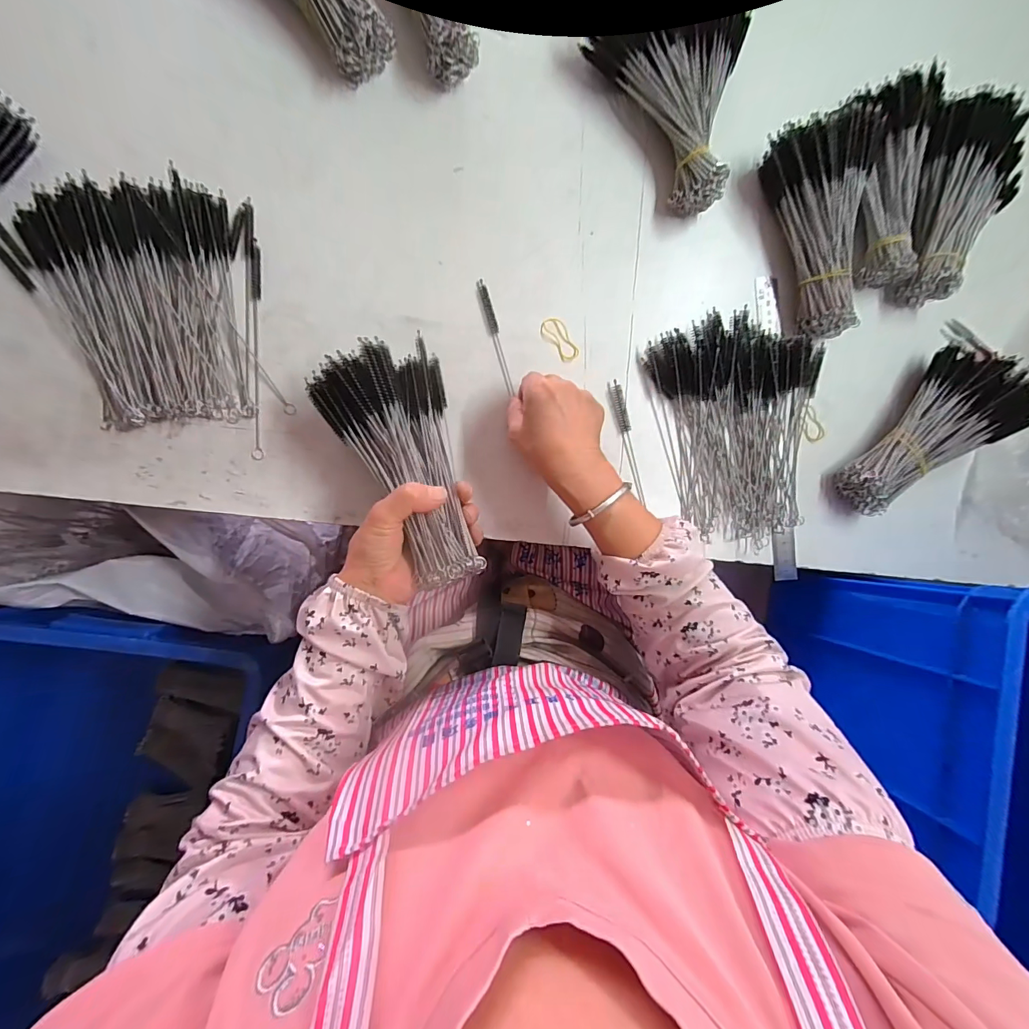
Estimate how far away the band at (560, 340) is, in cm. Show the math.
Opposite edges: (544, 320), (576, 358)
True size parallel to the image plane ≈ 5.1 cm
Size in the image = √((576 − 544)² + (358 − 320)²) = 50 px
Focal length ≈ 430 px
Depth = focal length × true size / size in the image = 430 × 5.1 / 50 = 43.9 cm
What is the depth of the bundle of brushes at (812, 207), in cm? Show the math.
Opposite edges: (847, 103), (815, 341)
True size parallel to the image plane ≈ 24.8 cm
Size in the image = √((847 − 815)² + (341 − 103)²) = 240 px
Depth = focal length × true size / size in the image = 430 × 24.8 / 240 = 44.4 cm
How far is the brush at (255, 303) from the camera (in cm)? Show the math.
Opposite edges: (255, 237), (257, 460)
True size parallel to the image plane ≈ 20.3 cm
Size in the image = √((257 − 255)² + (460 − 237)²) = 223 px
Depth = focal length × true size / size in the image = 430 × 20.3 / 223 = 39.1 cm
